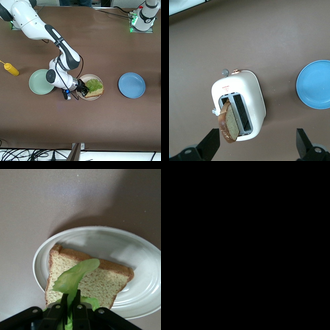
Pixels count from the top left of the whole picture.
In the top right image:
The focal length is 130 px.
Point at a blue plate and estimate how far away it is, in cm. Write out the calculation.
Pixel: (322, 84)
Opposite edges: (322, 60), (322, 109)
Size in pixels = 109 - 60 = 49 px
Real size ~ 20.0 cm
Depth = focal length * real size / size in pixels = 130 * 20.0 / 49 = 53.1 cm
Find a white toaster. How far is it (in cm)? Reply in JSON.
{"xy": [250, 97], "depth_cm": 41.6}
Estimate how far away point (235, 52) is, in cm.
54.7
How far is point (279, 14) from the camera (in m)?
0.50
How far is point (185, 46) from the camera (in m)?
0.56
